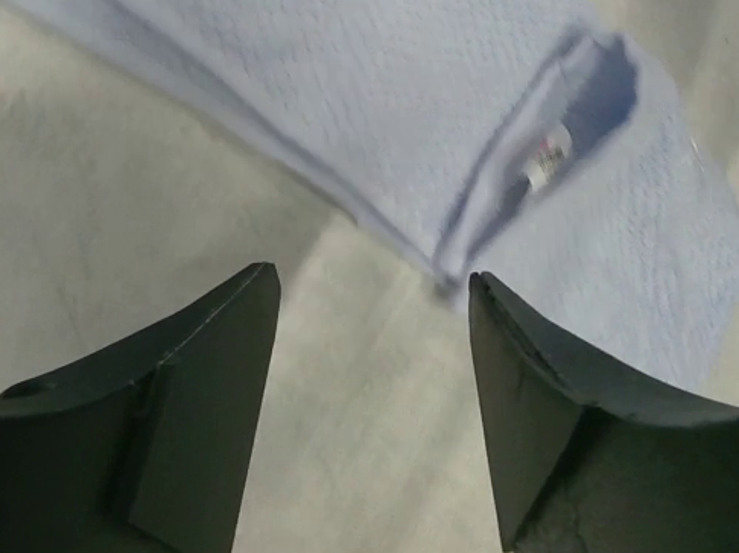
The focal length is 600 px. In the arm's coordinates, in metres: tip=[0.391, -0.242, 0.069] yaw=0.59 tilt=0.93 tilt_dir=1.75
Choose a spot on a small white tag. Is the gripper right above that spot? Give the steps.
Small white tag: at (551, 157)
Where the gripper would land: (303, 258)
Gap right in the image ≈ 0.105 m
Gap up in the image ≈ 0.036 m
Image right, in the arm's axes = (cos(yaw), sin(yaw)) = (cos(0.59), sin(0.59)) = (0.831, 0.556)
Image up, in the arm's axes = (-sin(yaw), cos(yaw)) = (-0.556, 0.831)
Move = gap right · image right + gap up · image up = 0.105 · (0.831, 0.556) + 0.036 · (-0.556, 0.831) = (0.067, 0.088) m
Goal = tip + move = (0.391, -0.242) + (0.067, 0.088) = (0.458, -0.154) m
Length of the move = √(0.067² + 0.088²) = 0.111 m
Lined up (within 0.02 m)? 0.111 ≥ 0.02, so no
